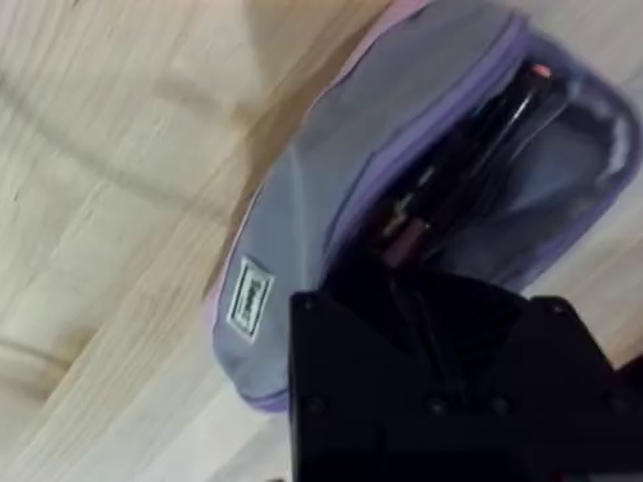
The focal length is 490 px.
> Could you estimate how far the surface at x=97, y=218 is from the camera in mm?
252
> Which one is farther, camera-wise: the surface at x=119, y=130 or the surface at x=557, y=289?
surface at x=557, y=289
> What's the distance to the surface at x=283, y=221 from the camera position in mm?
201
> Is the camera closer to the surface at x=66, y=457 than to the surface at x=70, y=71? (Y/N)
N
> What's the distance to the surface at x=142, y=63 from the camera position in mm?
220
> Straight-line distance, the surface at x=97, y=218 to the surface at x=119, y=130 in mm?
51
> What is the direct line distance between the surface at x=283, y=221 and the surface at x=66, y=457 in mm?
270
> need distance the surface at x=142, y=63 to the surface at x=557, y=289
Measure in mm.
278
